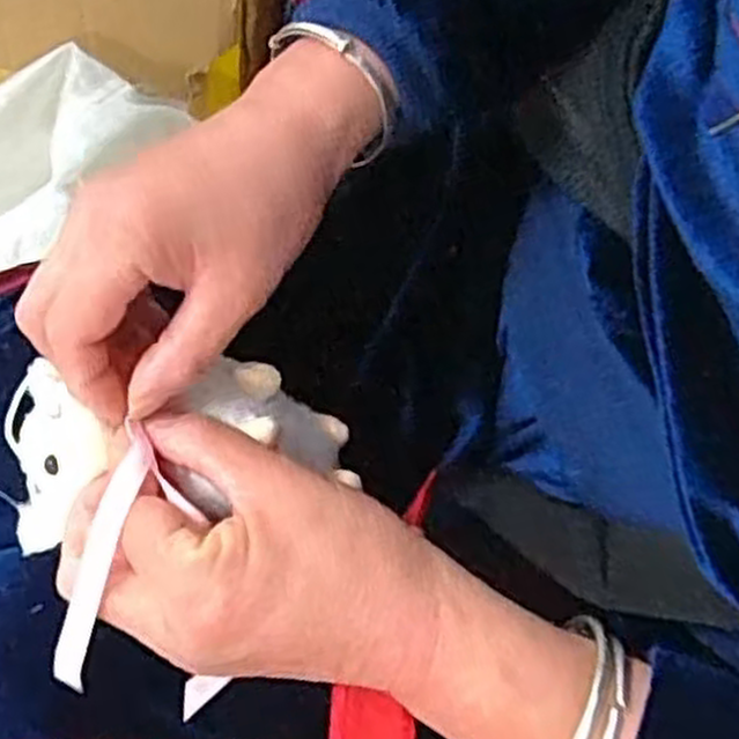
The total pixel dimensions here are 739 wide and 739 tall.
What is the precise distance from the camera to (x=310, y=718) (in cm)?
35.6

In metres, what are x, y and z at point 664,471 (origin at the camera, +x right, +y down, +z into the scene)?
(0.102, 0.033, 0.351)

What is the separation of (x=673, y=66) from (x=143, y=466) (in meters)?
0.242

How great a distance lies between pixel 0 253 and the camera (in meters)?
0.578

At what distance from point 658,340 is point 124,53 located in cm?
51.5

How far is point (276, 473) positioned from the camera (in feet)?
1.050

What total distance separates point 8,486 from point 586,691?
23.1 centimetres

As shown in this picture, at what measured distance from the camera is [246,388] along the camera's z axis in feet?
1.165

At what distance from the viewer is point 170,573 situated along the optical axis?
0.978 feet

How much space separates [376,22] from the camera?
0.330 meters

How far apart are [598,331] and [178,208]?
0.174 m

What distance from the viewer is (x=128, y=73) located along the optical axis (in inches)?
27.86

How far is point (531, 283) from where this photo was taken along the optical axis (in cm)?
40.5

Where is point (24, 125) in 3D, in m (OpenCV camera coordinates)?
(-0.266, -0.187, 0.650)

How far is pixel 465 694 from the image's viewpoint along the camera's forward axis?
0.309 meters

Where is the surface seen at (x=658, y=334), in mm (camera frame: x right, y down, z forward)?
(102, -15, 350)
